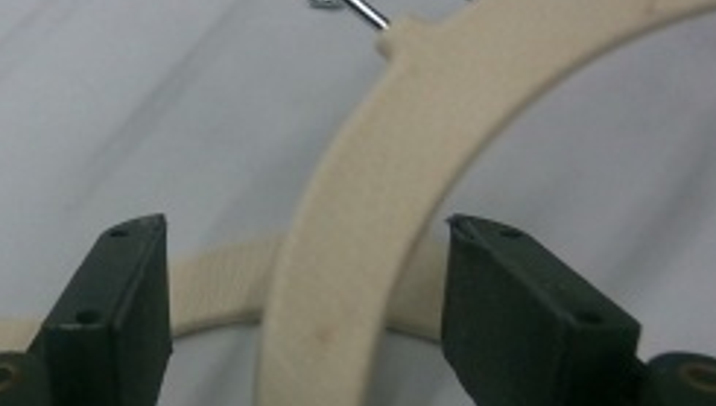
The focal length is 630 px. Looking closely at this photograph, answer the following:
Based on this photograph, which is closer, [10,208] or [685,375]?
[685,375]

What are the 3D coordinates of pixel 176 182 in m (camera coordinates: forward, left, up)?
(0.143, 0.042, 0.005)

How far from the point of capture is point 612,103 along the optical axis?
6.20 inches

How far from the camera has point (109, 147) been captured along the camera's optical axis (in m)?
0.147

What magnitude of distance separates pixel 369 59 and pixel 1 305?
105 millimetres

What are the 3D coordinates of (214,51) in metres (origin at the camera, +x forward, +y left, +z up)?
(0.163, 0.038, 0.040)

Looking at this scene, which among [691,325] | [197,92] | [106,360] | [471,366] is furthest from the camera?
[197,92]

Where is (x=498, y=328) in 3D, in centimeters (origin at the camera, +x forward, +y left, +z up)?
(8.5, -1.8, -1.6)

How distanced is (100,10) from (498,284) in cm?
13.9

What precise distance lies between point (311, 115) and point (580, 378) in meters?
0.098

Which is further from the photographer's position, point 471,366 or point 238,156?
point 238,156

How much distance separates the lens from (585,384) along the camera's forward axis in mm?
71

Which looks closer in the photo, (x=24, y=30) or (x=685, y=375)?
(x=685, y=375)

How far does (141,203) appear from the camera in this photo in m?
0.140

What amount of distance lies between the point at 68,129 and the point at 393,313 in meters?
0.092

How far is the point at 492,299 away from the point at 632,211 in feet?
0.229

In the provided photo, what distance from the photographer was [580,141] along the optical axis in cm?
15.2

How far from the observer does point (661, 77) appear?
6.37 inches

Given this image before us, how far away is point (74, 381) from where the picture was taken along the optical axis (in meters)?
0.065

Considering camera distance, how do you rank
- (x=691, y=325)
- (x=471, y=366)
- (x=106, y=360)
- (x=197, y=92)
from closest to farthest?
(x=106, y=360) → (x=471, y=366) → (x=691, y=325) → (x=197, y=92)

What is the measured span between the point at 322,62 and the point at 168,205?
54mm

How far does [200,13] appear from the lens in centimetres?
16.9

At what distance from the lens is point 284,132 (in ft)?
0.495
